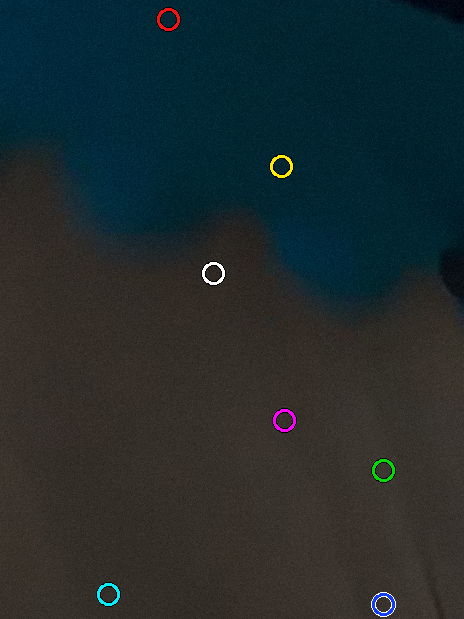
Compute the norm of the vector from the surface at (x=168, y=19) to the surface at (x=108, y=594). 10.8 centimetres
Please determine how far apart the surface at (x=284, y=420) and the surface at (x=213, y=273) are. 2.9 centimetres
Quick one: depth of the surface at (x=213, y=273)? 14.4 centimetres
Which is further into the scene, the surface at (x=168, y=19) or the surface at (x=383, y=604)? the surface at (x=383, y=604)
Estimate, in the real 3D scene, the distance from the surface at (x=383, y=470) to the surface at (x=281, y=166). 7.9 centimetres
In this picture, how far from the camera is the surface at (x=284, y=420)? 15.2 centimetres
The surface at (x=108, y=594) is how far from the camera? 15.7 centimetres
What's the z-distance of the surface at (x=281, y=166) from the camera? 9.5 centimetres
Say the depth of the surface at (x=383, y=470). 15.6 centimetres
